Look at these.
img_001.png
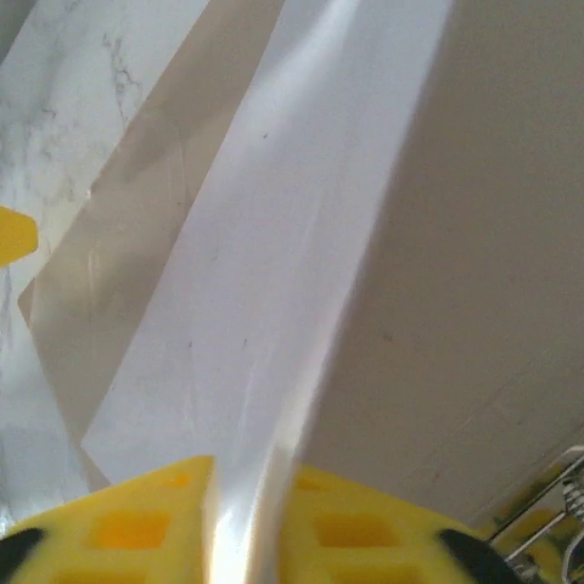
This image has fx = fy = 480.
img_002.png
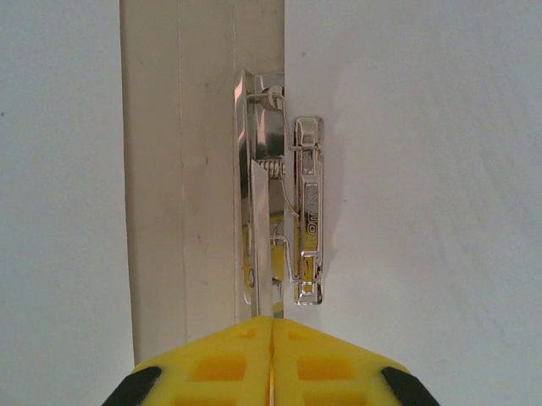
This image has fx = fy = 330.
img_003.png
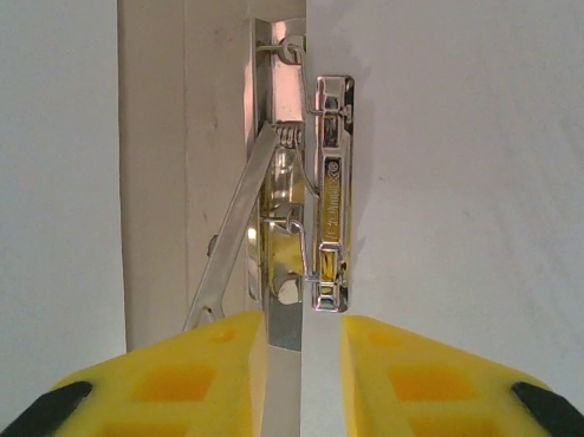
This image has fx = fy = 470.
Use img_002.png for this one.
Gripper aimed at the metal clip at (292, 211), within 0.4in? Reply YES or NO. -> NO
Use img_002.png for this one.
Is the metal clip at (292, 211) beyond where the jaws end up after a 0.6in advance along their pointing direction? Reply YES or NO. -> YES
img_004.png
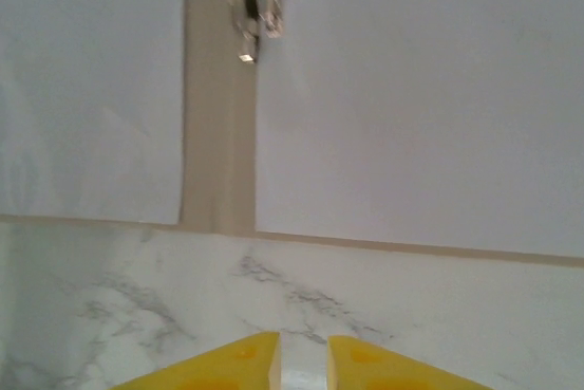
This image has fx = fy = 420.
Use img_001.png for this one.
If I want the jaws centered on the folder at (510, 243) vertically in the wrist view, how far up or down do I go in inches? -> Up: 1.1in
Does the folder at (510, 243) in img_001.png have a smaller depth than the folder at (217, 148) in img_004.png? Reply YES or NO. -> YES
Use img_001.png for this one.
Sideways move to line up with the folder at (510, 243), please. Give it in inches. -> Right: 3.1in
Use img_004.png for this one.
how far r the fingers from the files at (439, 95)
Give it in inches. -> 6.0in
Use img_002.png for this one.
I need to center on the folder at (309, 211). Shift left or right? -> Right
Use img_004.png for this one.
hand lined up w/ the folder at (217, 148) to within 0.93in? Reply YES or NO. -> NO
